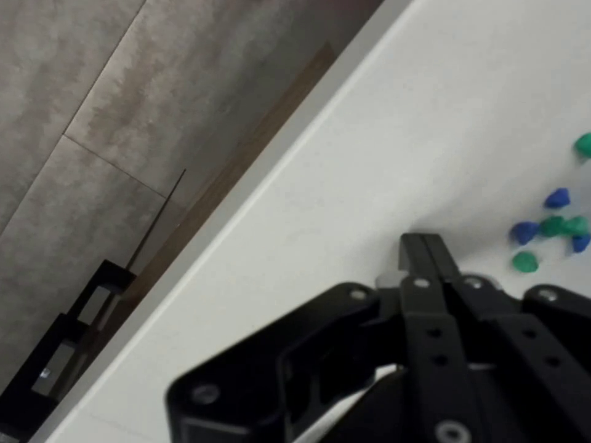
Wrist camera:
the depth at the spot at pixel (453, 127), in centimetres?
14.9 centimetres
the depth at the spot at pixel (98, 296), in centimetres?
49.8 centimetres
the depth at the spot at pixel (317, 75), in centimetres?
37.3 centimetres
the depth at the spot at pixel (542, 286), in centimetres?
12.0 centimetres
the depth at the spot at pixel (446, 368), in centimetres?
8.4 centimetres
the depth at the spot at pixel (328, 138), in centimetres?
15.1 centimetres
